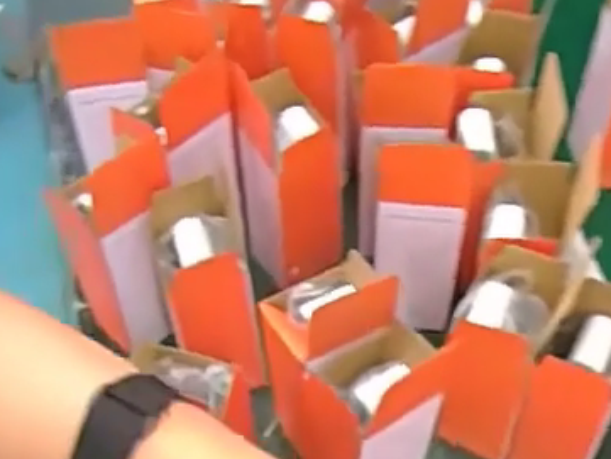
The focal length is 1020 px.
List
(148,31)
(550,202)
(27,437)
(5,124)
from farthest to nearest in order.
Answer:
(5,124) → (148,31) → (550,202) → (27,437)

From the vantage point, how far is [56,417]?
0.376 meters

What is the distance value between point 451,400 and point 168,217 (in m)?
0.255

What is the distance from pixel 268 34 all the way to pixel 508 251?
0.287 meters

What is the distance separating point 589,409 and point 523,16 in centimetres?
30.3

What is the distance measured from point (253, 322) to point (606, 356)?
235 millimetres

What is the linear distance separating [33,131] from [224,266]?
1447mm

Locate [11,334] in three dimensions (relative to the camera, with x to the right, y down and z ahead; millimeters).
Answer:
(-114, 40, 396)

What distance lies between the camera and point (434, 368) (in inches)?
23.03

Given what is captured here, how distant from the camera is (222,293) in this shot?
67.6cm

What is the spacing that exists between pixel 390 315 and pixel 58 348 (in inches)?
10.37

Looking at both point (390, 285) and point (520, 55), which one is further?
point (520, 55)

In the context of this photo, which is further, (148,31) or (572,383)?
(148,31)

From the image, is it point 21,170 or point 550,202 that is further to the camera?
point 21,170

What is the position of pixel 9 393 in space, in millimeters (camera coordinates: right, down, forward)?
(-109, 61, 379)

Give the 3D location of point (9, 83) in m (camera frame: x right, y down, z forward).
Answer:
(-0.584, -0.287, 2.029)

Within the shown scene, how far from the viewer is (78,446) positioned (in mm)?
370

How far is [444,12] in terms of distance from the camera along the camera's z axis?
81.4 centimetres

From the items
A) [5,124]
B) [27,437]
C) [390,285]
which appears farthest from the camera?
[5,124]

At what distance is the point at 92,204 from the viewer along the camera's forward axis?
702 millimetres

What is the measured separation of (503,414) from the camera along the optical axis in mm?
755

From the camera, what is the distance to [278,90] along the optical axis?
77.6 centimetres

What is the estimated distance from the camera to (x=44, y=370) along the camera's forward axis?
1.264 ft
